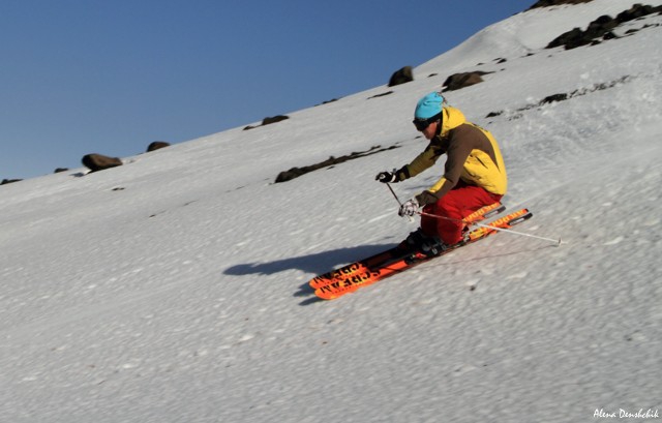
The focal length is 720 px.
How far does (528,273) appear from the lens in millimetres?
6500

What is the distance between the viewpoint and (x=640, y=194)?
7.54 m

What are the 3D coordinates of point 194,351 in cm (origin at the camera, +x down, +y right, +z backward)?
(137, -134, -709)

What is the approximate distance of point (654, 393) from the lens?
385 centimetres

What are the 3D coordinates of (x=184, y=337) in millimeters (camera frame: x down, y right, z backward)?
(1317, -1527, -7520)

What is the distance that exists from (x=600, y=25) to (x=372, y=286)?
28.7 metres

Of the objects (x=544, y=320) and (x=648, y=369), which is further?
(x=544, y=320)

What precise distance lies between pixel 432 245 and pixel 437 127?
1214 millimetres

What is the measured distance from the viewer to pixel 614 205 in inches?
295

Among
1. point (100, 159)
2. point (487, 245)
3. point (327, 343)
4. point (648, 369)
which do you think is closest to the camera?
point (648, 369)

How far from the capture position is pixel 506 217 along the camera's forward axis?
7.83 meters

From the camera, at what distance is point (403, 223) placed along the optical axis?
961 cm

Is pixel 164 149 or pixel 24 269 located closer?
pixel 24 269

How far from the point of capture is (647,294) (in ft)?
17.4

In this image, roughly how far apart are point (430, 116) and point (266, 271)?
10.6 feet

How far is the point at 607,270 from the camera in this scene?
6.02 m

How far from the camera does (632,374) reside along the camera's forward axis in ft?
13.7

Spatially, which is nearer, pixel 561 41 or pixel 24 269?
pixel 24 269

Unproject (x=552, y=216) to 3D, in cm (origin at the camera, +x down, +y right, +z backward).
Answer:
(6, 240, -779)

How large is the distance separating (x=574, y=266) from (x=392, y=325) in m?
1.68

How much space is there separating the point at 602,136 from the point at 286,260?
17.6ft

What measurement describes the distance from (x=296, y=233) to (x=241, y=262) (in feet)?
3.47

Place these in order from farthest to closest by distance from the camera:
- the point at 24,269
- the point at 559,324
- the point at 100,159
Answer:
the point at 100,159
the point at 24,269
the point at 559,324
